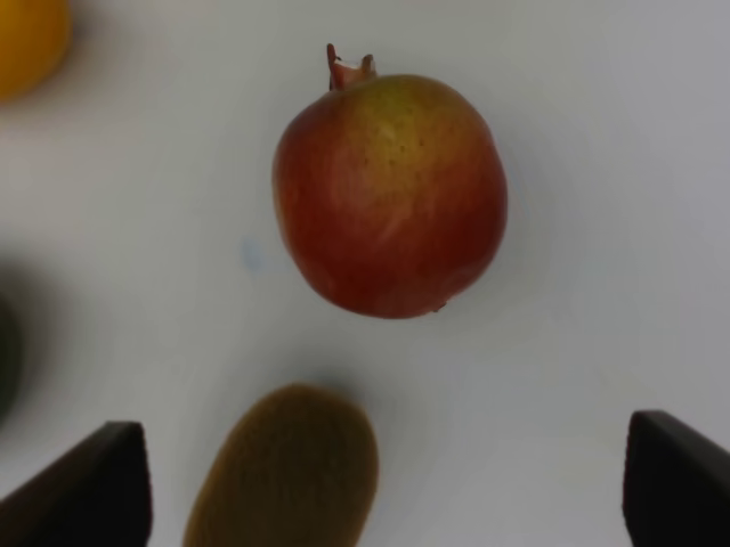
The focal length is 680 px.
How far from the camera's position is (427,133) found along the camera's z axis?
0.674ft

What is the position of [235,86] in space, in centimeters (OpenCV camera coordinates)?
(-5.0, -7.5, 26.8)

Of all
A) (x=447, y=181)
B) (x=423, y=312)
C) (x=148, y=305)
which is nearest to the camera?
(x=447, y=181)

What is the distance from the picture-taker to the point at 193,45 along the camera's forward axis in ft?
0.875

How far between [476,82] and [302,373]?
13.7 centimetres

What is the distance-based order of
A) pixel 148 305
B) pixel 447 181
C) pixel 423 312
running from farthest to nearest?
pixel 148 305 → pixel 423 312 → pixel 447 181

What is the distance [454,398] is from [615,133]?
0.423 ft

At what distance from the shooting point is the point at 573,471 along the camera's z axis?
11.08 inches

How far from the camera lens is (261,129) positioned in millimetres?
269

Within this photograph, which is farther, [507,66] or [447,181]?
[507,66]

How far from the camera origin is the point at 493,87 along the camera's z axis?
0.283 metres

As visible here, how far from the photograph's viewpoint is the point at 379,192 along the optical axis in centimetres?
20.4

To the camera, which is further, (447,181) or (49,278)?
(49,278)

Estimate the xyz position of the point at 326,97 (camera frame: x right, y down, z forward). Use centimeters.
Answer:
(-1.2, -5.9, 22.3)

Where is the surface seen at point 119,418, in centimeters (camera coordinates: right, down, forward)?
(-9.1, 5.2, 25.8)

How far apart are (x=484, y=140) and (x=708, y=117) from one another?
135mm

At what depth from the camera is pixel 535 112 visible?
0.285 metres

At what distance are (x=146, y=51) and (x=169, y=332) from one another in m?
0.107

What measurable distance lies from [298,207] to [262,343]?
0.239 ft

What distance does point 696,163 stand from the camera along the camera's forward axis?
11.55 inches

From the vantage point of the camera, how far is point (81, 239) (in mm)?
259

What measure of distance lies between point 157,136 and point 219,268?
0.181 feet
